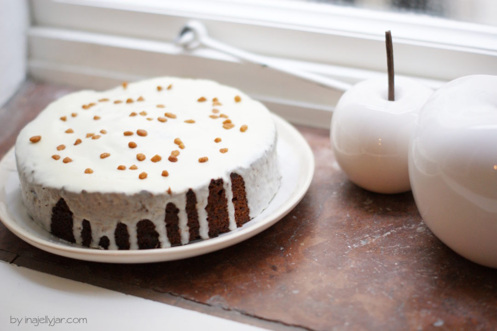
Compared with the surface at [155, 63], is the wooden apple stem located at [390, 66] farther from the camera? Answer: No
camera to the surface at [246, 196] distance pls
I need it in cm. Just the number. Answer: 76.2
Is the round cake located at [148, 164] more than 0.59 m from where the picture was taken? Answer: Yes
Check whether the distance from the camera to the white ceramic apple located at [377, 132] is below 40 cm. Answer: No
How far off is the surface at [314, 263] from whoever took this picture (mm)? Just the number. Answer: 742
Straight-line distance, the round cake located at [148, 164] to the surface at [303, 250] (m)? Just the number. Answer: 0.170
